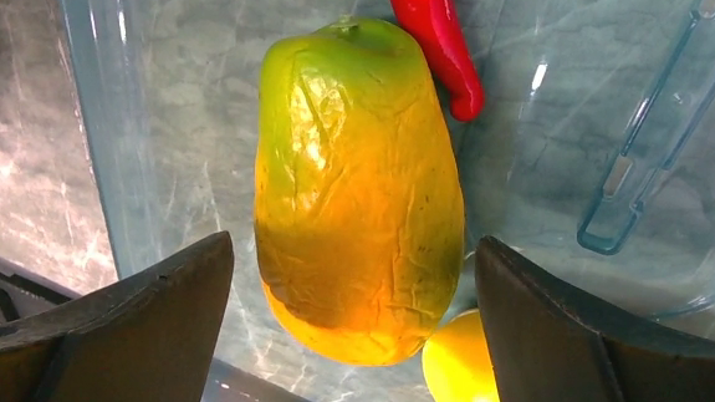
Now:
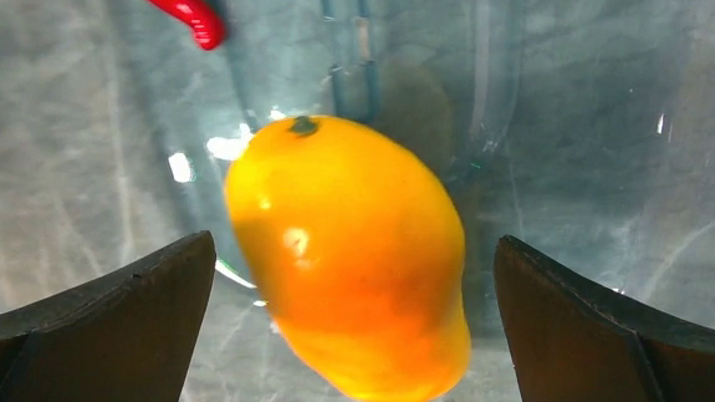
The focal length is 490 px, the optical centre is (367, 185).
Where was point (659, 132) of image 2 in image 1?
out of view
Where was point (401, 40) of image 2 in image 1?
[670, 181]
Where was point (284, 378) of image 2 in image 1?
[367, 385]
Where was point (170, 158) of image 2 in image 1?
hidden
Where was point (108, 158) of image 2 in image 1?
hidden
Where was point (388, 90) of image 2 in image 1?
[626, 216]
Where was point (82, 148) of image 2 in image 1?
[257, 134]
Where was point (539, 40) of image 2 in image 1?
out of view
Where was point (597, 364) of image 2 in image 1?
on the gripper
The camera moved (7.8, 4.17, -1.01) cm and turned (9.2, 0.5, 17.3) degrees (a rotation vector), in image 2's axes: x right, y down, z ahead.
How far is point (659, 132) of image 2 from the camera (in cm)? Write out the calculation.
Same point in image 1: out of view, so can't triangulate
Estimated depth ≈ 15.0 cm
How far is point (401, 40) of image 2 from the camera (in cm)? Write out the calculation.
Same point in image 1: (670, 181)
Lens distortion: small
Corrected for the turn = (670, 181) rotated by (-9.2, -0.5, -17.3) degrees = (660, 170)
Parallax in x = 660 − 401 = 259 px
Pixels from centre = 660 − 367 = 293 px
Depth = (focal length × move right − pixels from centre × move ahead) / parallax = (490 × 7.8 − 293 × (-1.01)) / 259 = (3822 − (-295.93)) / 259 = 4117.93 / 259 = 15.9 cm
